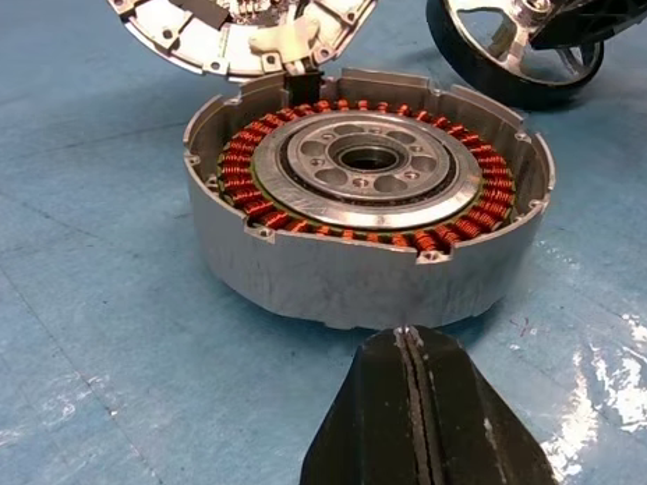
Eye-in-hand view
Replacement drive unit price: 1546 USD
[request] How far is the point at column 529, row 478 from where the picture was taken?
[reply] Approx. 6.1 cm
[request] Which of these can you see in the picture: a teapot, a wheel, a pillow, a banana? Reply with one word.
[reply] Wheel
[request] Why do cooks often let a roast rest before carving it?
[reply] Resting lets the juices settle back through the meat, so less runs out when it is cut.
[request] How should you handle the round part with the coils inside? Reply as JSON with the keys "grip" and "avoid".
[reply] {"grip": "hold it firmly by the outer wall", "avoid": "scraping or pressing on the wire windings"}
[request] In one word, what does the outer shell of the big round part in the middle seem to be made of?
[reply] Metal
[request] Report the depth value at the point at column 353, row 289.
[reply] Approx. 11.6 cm
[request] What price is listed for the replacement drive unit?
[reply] The replacement drive unit is listed at 1546 USD.
